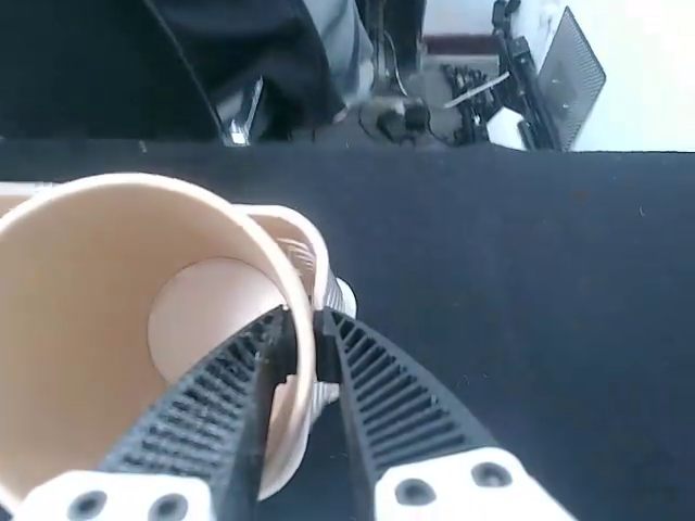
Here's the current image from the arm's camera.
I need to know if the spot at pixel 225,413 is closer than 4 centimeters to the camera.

no

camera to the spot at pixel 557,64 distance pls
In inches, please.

45.3 inches

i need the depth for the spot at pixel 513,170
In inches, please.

14.6 inches

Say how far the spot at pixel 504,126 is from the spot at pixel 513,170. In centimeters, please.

90.1 centimeters

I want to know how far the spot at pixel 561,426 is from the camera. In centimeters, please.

26.9 centimeters

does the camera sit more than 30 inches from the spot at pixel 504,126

yes

